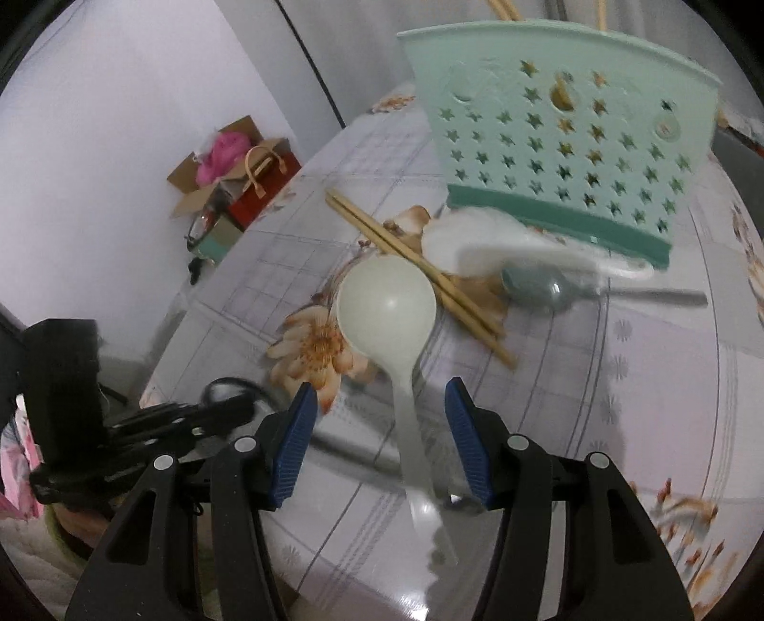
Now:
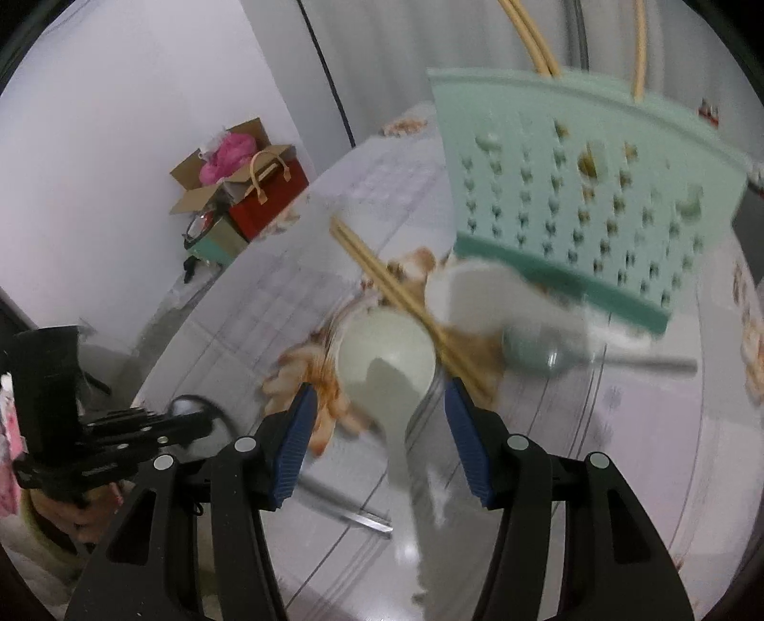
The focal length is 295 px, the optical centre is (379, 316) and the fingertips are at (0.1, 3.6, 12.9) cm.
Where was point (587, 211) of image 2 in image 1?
[569, 145]
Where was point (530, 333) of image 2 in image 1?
[530, 270]
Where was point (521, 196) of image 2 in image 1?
[503, 139]
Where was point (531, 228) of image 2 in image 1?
[517, 170]
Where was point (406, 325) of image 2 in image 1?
[404, 273]
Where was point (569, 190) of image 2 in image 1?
[547, 126]
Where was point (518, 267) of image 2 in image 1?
[511, 211]
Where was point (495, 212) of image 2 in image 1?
[481, 159]
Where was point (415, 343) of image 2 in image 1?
[414, 289]
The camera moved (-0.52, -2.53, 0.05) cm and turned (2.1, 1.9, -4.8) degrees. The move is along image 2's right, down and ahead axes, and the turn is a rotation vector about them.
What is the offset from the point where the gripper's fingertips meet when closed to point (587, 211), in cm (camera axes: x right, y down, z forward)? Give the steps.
Match in image 1: (569, 145)
Lens distortion: too large to triangulate
Estimated depth ≈ 12.6 cm
Right of the camera ≈ 11.6 cm
Down from the camera ≈ -5.9 cm
From the fingertips = (right, down, depth) - fingertips = (11.6, -5.9, 12.6) - (0.1, 3.6, 12.9) = (11.5, -9.5, -0.3) cm
Between the fingers? no
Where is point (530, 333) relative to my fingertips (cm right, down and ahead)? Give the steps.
Match in image 1: (530, 270)
Lens distortion: too large to triangulate
Estimated depth ≈ 16.6 cm
Right of the camera ≈ 9.4 cm
Down from the camera ≈ 1.0 cm
From the fingertips = (right, down, depth) - fingertips = (9.4, 1.0, 16.6) - (0.1, 3.6, 12.9) = (9.3, -2.6, 3.7) cm
Between the fingers? no
